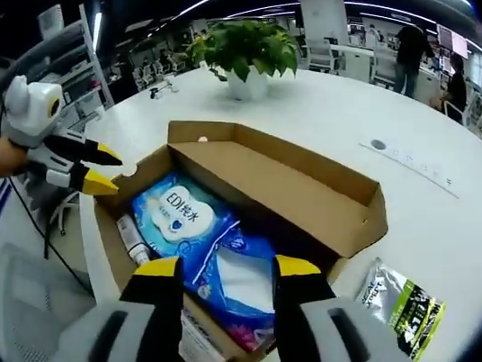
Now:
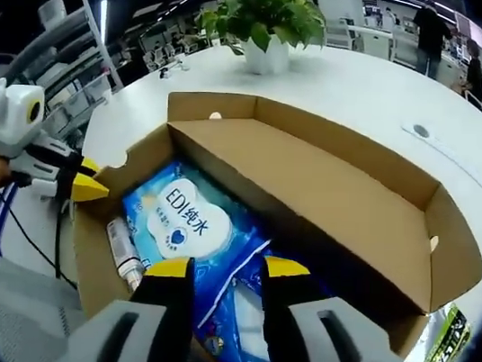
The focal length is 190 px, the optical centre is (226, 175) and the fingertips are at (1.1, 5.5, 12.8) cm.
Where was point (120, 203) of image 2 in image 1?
[128, 204]
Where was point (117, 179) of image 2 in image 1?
[127, 185]
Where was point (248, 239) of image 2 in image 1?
[225, 221]
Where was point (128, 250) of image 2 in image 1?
[136, 238]
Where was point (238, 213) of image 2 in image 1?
[219, 206]
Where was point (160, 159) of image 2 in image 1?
[161, 171]
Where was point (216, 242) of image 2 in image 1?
[204, 226]
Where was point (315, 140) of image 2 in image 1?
[278, 157]
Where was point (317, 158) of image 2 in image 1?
[276, 170]
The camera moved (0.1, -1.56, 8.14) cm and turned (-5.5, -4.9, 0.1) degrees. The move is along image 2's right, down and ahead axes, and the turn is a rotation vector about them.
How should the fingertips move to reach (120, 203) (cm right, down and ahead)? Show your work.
In image 1: (128, 204)
Lens distortion: noticeable, but triangulation still works here
Without the rotation = (128, 204) rotated by (5.5, 4.9, -0.1) degrees = (149, 185)
Shift in x = 149 − 120 = 29 px
Pixels from centre = 149 − 226 = -77 px
Depth = (focal length × move right − pixels from centre × move ahead) / shift = (190 × 0.1 − (-77) × 8.14) / 29 = (19 − (-626.78)) / 29 = 645.78 / 29 = 22.3 cm
Right of the camera ≈ -14.2 cm
Down from the camera ≈ 3.9 cm
From the fingertips = (right, down, depth) − fingertips = (-14.2, 3.9, 22.3) − (1.1, 5.5, 12.8) = (-15.3, -1.6, 9.5) cm
Between the fingers? no
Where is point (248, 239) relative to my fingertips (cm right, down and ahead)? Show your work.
In image 1: (225, 221)
Lens distortion: small
Without the rotation = (225, 221) rotated by (5.5, 4.9, -0.1) degrees = (241, 202)
Shift in y = 202 − 239 = -37 px
Pixels from centre = 202 − 175 = 27 px
Depth = (focal length × move down − pixels from centre × move ahead) / shift = (190 × (-1.56) − 27 × 8.14) / (-37) = (-296.4 − 219.78) / (-37) = -516.18 / (-37) = 14.0 cm
Right of the camera ≈ 1.7 cm
Down from the camera ≈ 4.9 cm
From the fingertips = (right, down, depth) − fingertips = (1.7, 4.9, 14.0) − (1.1, 5.5, 12.8) = (0.6, -0.6, 1.2) cm
Between the fingers? maybe
